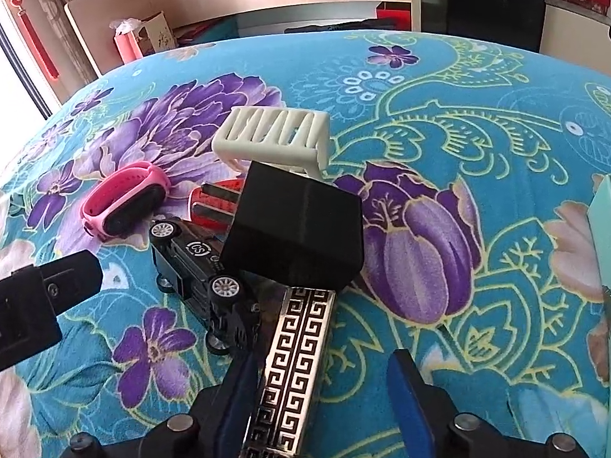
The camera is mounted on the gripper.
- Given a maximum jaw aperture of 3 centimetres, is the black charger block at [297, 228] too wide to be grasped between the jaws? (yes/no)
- Yes
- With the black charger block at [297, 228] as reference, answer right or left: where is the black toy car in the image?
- Left
